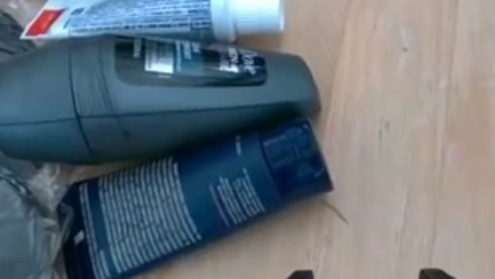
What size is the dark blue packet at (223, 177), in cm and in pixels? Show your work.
Actual size ≈ 10.0 cm
Edges: (63, 250), (314, 137)
Apparent size = √((314 − 63)² + (250 − 137)²) = 275 px
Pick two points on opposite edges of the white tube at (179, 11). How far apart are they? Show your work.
Actual size ≈ 10.4 cm
Edges: (41, 9), (284, 13)
Apparent size = √((284 − 41)² + (13 − 9)²) = 243 px
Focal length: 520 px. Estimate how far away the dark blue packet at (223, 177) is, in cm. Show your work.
Depth = focal length × actual size / apparent size = 520 × 10.0 / 275 = 18.9 cm
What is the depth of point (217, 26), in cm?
20.2
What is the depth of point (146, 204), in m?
0.181
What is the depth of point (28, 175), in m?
0.194
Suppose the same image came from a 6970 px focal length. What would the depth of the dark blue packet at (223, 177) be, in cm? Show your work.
Depth = focal length × actual size / apparent size = 6970 × 10.0 / 275 = 253.5 cm
